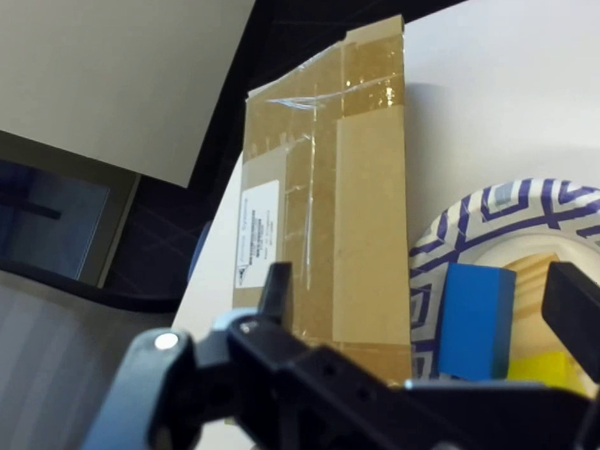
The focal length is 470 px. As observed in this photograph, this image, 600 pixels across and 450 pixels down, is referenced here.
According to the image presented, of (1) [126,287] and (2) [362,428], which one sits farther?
(1) [126,287]

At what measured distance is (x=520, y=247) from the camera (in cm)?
26.8

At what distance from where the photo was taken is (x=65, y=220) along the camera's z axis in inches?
101.55

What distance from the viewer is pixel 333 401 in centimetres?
8.2

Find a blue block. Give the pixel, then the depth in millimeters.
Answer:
(474, 319), 253 millimeters

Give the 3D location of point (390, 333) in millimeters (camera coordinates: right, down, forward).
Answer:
(49, 59, 252)

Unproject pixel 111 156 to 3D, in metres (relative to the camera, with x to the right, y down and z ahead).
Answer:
(-0.589, -0.214, 1.507)

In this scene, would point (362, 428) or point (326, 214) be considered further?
point (326, 214)

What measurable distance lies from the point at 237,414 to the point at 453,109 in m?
0.27

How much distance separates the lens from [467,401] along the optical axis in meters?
0.09

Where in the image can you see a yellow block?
[545,370]

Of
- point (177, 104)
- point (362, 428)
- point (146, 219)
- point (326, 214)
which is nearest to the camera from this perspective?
point (362, 428)

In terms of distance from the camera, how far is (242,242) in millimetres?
357

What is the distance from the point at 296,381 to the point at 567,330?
0.10m

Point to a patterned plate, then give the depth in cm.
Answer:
(554, 193), 23.6 cm

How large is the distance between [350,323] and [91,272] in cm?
220.7

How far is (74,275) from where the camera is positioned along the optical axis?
7.557 feet

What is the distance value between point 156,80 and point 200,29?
0.23 m

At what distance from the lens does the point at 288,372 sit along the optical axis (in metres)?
0.09

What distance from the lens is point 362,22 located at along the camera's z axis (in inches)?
58.26
